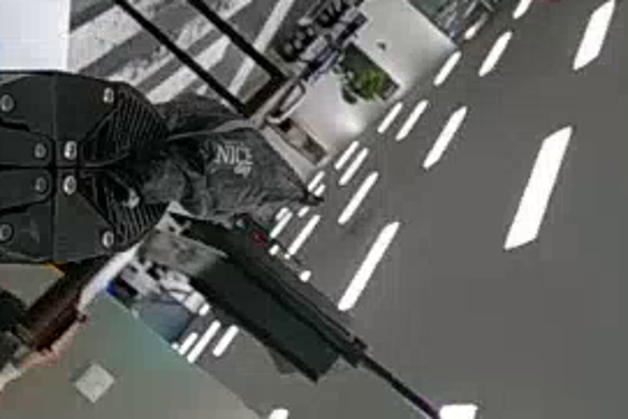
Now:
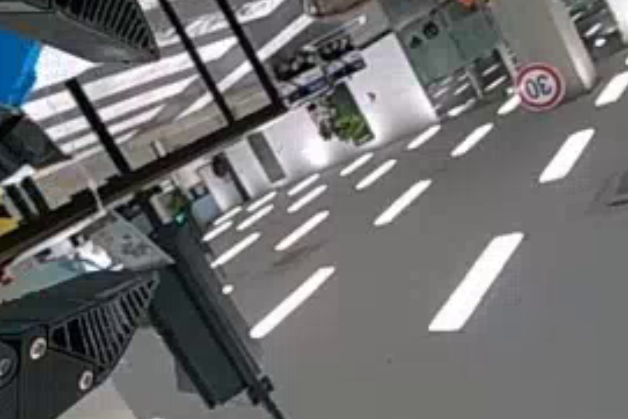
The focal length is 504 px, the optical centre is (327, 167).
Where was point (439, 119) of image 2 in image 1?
[457, 45]
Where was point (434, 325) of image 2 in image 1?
[509, 242]
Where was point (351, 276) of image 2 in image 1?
[418, 224]
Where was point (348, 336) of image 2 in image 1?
[431, 280]
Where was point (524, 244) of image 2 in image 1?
[575, 137]
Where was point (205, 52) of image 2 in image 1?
[203, 59]
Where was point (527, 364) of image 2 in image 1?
[613, 250]
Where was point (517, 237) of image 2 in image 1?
[567, 132]
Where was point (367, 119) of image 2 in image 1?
[386, 70]
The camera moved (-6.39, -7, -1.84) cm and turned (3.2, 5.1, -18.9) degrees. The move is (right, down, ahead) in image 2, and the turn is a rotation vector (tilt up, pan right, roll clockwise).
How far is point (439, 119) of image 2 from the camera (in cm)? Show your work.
In image 1: (457, 45)
Lens distortion: small
With the camera's turn undone = (457, 45) rotated by (-3.2, -5.1, 18.9) degrees = (437, 116)
Shift in y = 116 - 119 = -3 px, too small to triangulate
Estimated depth ~ 1017.3 cm
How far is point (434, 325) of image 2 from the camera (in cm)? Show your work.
In image 1: (509, 242)
Lens distortion: small
With the camera's turn undone = (509, 242) rotated by (-3.2, -5.1, 18.9) degrees = (425, 316)
Shift in x = 425 - 434 = -9 px, too small to triangulate
Estimated depth ~ 353.8 cm
